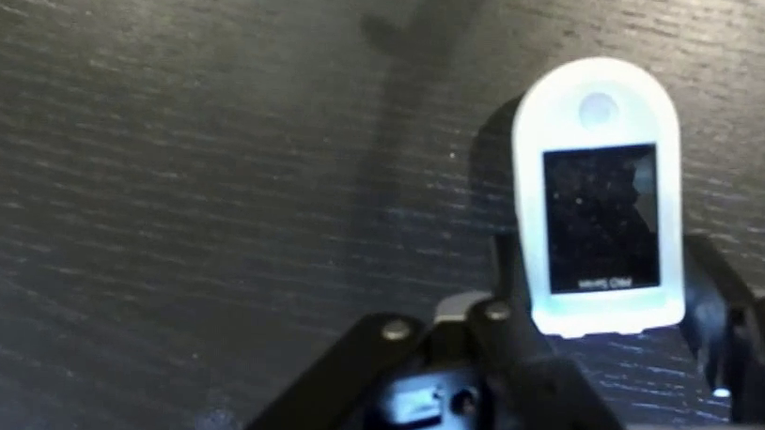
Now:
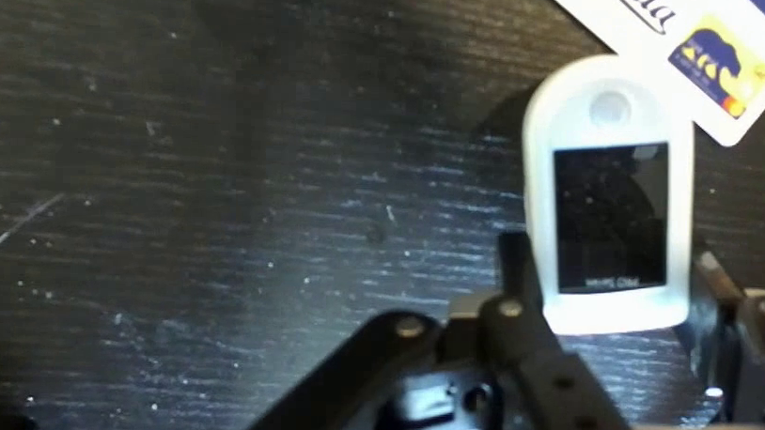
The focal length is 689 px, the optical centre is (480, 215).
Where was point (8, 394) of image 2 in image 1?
out of view
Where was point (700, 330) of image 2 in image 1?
on the gripper
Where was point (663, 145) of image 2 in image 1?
moved
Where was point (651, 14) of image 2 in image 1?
out of view
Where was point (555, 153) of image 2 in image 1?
moved
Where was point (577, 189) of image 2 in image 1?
moved
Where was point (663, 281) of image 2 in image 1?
moved
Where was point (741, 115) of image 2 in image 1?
out of view
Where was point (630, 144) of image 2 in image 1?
moved
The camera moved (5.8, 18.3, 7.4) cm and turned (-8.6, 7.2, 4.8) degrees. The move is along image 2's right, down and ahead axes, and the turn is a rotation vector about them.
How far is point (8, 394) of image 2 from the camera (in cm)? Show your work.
In image 1: out of view, so can't triangulate
Depth by eye: about 18.1 cm
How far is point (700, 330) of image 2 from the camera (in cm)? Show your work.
In image 1: it moves with the camera, so can't triangulate
Depth by eye: about 15.3 cm
